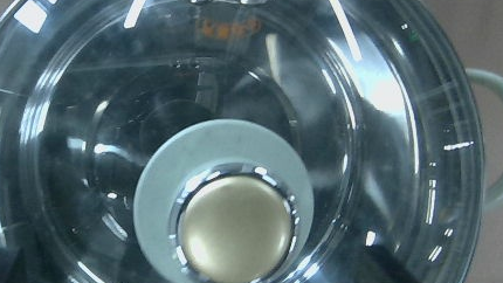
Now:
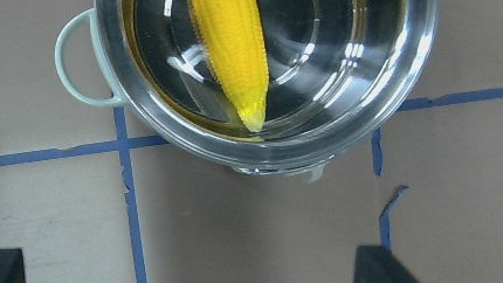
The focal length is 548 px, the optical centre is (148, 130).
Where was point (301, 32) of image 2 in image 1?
hidden
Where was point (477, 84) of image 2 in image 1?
[490, 278]
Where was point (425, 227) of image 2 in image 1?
out of view
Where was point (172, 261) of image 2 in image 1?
out of view
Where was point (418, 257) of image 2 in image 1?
out of view
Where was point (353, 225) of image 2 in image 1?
out of view
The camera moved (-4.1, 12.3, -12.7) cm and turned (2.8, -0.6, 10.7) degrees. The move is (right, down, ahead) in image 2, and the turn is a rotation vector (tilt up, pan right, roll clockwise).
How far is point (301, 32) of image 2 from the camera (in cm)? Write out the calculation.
In image 1: hidden, so can't triangulate
Depth ≈ 47.0 cm
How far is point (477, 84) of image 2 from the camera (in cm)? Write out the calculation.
In image 1: (490, 278)
Lens distortion: small
Without the rotation = (490, 278) rotated by (-2.8, 0.6, -10.7) degrees = (527, 240)
Shift in y = 240 - 84 = 156 px
Pixels from centre = 240 - 130 = 110 px
Depth = (focal length · move down - pixels from centre · move ahead) / shift = (548 · 12.3 - 110 · (-12.7)) / 156 = (6740.4 - (-1397)) / 156 = 8137.4 / 156 = 52.2 cm
